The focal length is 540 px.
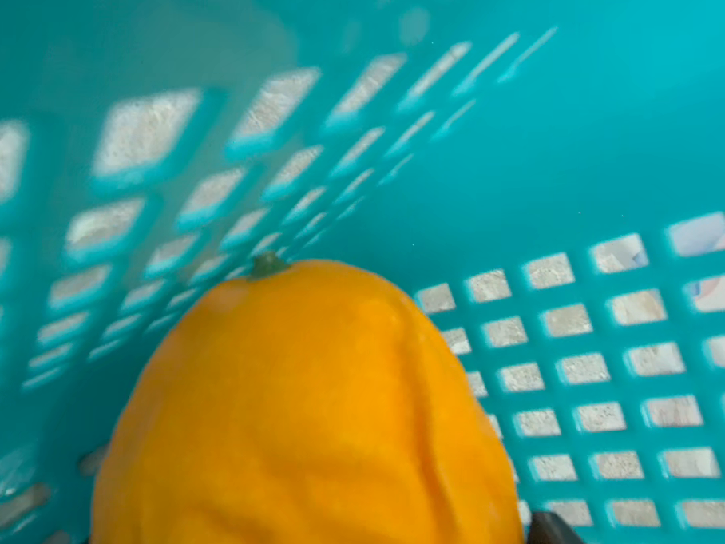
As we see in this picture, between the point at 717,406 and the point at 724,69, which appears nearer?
the point at 724,69

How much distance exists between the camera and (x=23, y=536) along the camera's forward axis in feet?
0.320

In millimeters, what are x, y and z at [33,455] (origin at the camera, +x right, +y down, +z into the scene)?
(-62, 32, 100)

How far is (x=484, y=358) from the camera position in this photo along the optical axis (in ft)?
0.424

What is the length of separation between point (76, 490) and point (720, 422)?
0.407 feet

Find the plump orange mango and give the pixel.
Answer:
(303, 446)

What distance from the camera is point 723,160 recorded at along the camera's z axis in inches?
3.61

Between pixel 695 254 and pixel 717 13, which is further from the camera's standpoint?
pixel 695 254

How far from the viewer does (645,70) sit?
0.087m

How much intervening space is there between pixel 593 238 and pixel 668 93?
28mm

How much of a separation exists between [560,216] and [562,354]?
0.029m

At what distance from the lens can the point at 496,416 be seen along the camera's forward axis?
13.1 cm

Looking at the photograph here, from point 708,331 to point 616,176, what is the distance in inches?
1.25

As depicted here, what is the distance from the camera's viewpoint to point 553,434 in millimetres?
126

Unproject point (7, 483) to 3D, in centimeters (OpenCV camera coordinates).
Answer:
(-6.4, 3.6, 9.7)

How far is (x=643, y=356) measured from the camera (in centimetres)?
11.1

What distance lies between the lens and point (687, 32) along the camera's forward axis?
0.082 metres
